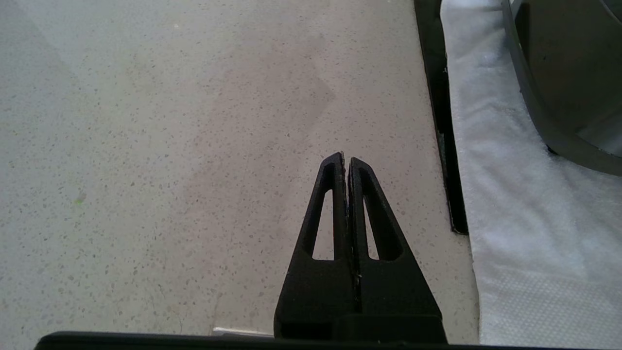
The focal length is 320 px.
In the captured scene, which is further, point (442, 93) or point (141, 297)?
point (442, 93)

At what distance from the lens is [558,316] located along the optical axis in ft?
0.887

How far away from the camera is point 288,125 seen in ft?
1.143

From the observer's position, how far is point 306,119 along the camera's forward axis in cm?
35.4

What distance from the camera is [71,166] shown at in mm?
311

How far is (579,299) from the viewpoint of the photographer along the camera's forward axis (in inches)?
10.94

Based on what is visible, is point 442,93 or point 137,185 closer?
point 137,185

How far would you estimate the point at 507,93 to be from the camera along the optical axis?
377 millimetres

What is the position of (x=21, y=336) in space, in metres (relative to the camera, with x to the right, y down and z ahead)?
(-0.223, 0.120, 0.239)

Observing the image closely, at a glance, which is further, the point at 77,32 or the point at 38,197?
the point at 77,32

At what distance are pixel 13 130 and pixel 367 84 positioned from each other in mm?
392

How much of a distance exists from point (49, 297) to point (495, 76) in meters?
0.510

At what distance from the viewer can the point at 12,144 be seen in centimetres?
32.2

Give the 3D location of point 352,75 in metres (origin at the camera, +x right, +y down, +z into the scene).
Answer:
(0.049, -0.129, 0.396)

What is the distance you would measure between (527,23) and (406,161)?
0.623ft

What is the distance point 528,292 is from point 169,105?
0.405 metres

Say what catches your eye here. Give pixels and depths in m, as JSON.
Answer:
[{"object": "white cloth", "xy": [505, 194], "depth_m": 0.322}]

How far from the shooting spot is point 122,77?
0.373m
